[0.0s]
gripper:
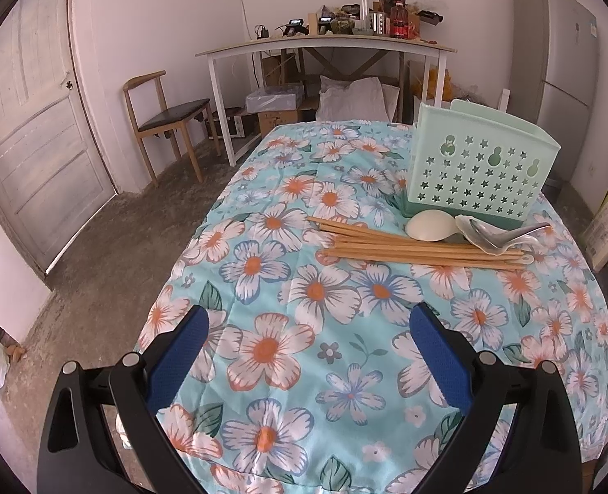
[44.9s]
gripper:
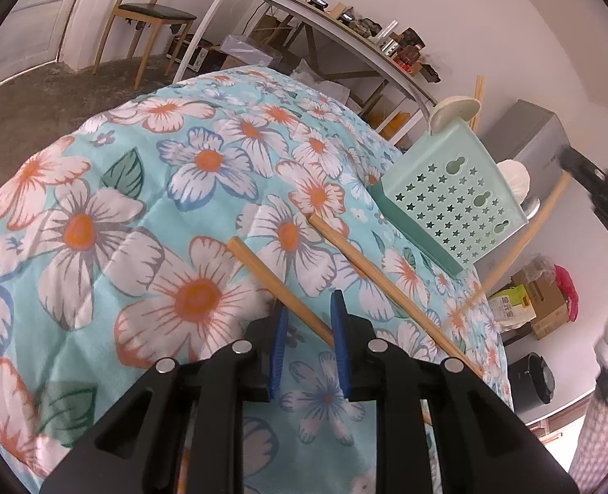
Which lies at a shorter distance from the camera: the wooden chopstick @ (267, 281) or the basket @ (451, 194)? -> The wooden chopstick.
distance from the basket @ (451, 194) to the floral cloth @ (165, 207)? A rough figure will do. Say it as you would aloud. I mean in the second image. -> Twenty-seven centimetres.
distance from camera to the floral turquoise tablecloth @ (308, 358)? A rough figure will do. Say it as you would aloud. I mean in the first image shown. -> Seventeen centimetres.
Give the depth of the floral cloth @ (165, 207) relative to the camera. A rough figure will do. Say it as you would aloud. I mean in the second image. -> Eleven centimetres.
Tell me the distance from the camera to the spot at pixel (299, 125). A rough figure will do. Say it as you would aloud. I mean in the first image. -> Fifty centimetres.
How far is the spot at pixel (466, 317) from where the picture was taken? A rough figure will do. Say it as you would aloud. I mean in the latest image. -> Twenty-six centimetres.
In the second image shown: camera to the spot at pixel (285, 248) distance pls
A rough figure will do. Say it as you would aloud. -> Fourteen centimetres.
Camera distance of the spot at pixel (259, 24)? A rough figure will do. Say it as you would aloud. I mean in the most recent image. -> One hundred twenty-two centimetres.
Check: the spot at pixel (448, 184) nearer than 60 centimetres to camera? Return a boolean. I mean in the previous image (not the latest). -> True
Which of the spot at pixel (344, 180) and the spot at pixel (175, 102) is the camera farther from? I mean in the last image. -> The spot at pixel (344, 180).
